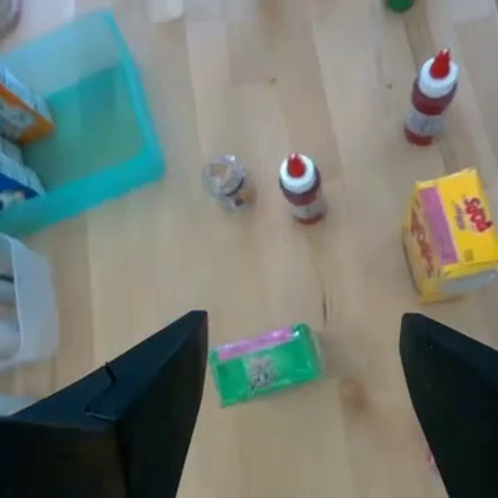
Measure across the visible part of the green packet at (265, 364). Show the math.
Actual size ≈ 3.8 cm
Endpoints: (257, 336), (273, 392)
Size in the image = √((273 − 257)² + (392 − 336)²) = 58 px
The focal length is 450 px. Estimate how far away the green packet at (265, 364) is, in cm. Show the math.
Depth = focal length × actual size ÷ size in the image = 450 × 3.8 ÷ 58 = 29.5 cm
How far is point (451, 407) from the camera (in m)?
0.082
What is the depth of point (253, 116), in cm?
47.9
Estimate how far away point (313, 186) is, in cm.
36.0
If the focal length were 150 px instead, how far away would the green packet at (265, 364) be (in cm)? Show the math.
Depth = focal length × actual size ÷ size in the image = 150 × 3.8 ÷ 58 = 9.8 cm
